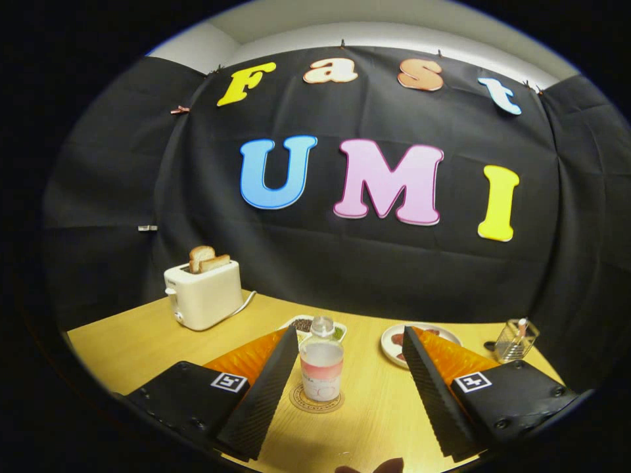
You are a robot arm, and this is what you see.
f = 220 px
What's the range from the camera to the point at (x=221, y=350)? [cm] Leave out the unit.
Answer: 40
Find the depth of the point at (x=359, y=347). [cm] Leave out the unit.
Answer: 39
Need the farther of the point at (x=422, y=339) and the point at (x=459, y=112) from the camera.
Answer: point at (x=459, y=112)
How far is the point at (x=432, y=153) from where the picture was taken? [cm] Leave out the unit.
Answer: 59
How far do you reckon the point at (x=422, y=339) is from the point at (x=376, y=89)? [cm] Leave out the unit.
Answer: 91
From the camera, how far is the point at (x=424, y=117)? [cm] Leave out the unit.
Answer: 59
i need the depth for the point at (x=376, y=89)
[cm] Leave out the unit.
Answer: 63
